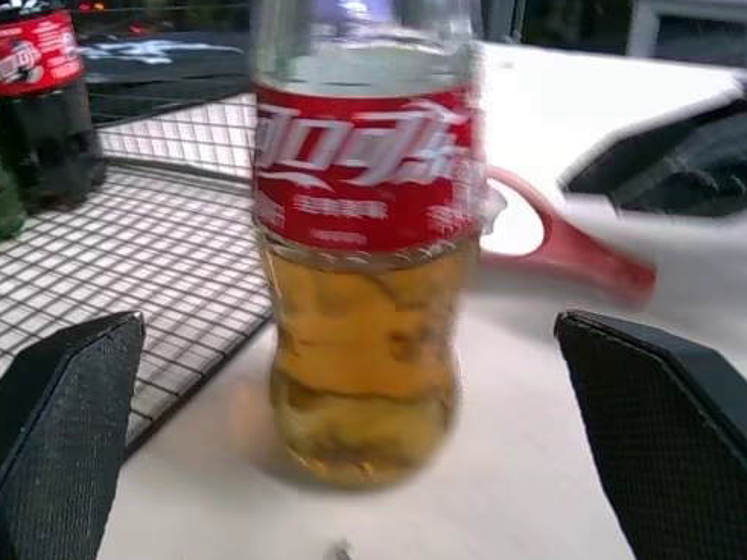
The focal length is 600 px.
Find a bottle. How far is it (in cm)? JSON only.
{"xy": [370, 181], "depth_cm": 13.2}
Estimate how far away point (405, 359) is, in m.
0.158
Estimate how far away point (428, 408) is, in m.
0.168
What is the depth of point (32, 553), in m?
0.062
